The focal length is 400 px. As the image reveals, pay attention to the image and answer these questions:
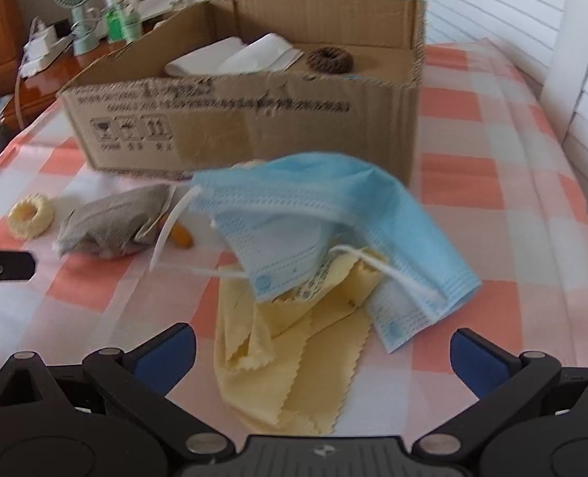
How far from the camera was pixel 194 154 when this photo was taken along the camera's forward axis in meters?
0.257

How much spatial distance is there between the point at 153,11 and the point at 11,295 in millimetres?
773

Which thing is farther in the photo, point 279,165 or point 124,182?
point 124,182

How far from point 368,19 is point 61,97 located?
0.314 meters

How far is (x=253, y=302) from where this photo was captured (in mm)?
174

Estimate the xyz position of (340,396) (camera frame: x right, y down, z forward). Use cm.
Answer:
(2.0, 6.9, 16.3)

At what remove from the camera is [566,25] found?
0.877 ft

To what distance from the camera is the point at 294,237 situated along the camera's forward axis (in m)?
0.178

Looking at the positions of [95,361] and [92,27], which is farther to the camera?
[92,27]

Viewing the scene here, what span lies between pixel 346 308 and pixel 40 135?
0.374 m

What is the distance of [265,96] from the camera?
21.0 centimetres

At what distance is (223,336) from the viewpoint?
0.607ft

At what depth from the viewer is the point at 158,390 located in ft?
0.361

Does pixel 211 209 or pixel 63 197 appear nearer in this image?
pixel 211 209

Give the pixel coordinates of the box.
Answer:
[253, 118]

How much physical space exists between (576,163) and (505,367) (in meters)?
0.330

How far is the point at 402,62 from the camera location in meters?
0.359

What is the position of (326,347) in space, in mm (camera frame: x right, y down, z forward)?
(15, 51, 180)
